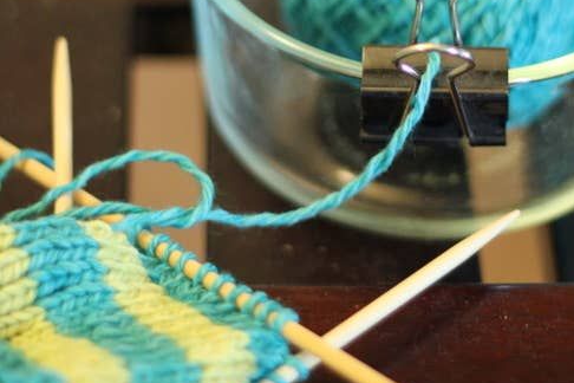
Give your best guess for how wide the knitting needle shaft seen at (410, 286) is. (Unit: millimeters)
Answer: 4mm.
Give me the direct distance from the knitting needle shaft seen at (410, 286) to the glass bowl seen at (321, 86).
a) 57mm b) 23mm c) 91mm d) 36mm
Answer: a
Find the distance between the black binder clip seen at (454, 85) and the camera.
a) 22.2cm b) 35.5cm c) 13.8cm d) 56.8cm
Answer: b
